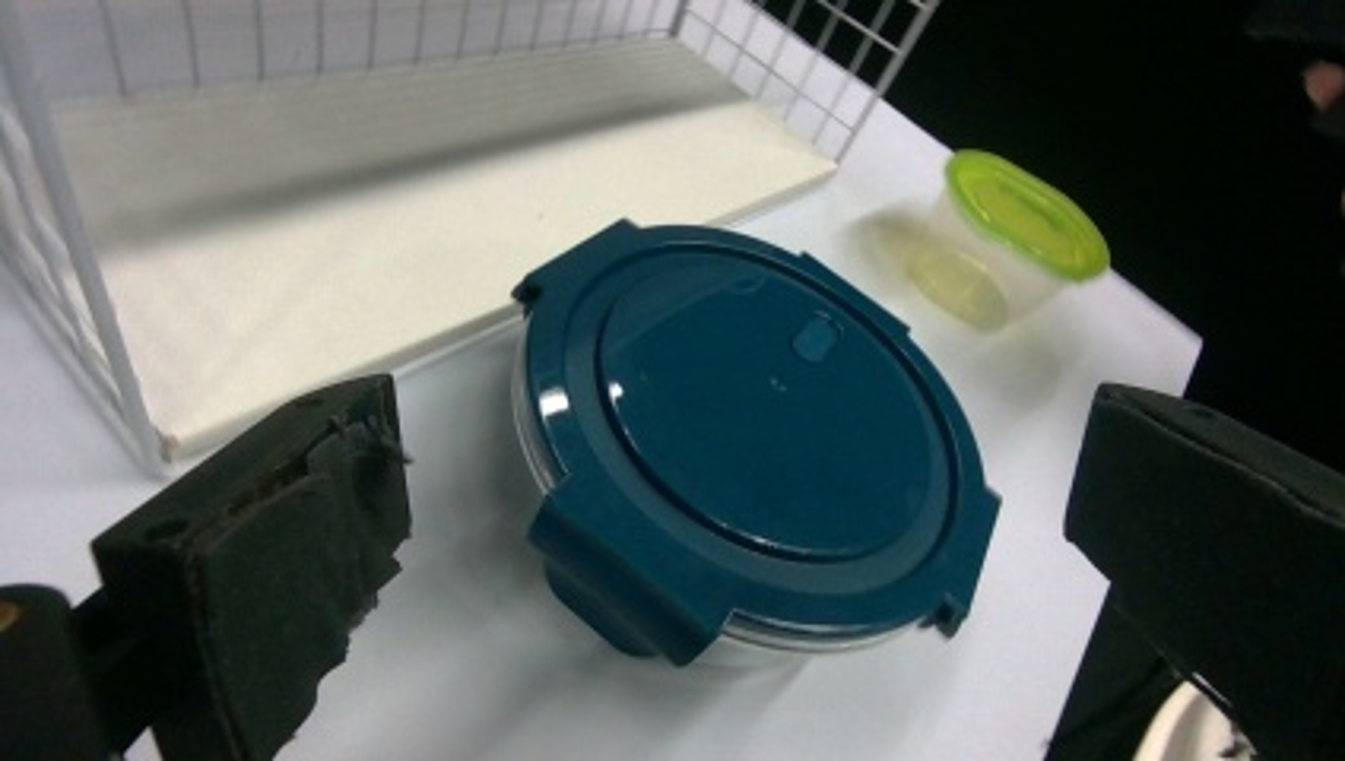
Operator: Would pulling the container at (1016, 245) to the left bring it closer to the centre of the photo?
Robot: yes
Operator: Does a rightward nudge carry the container at (1016, 245) away from the centre or toward the centre of the image?
Robot: away from the centre
